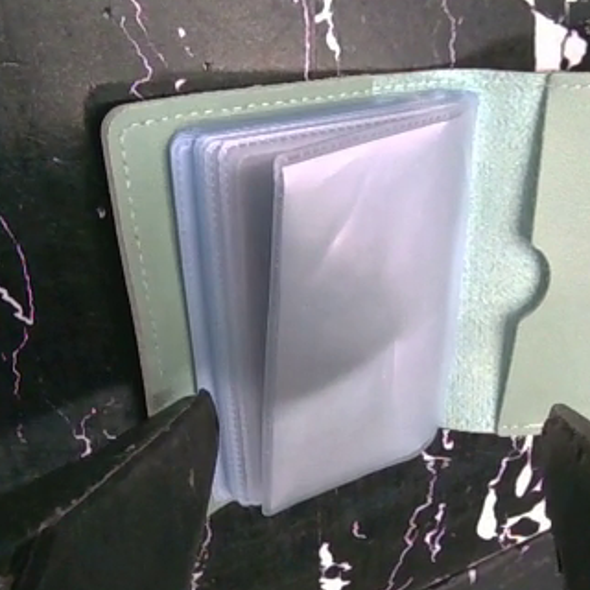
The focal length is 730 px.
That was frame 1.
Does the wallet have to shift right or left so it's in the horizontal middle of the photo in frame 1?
Left
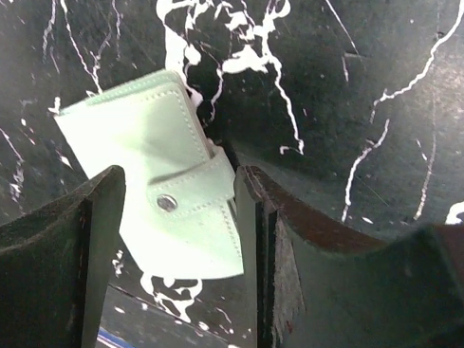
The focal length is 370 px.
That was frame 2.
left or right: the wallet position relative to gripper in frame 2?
Left
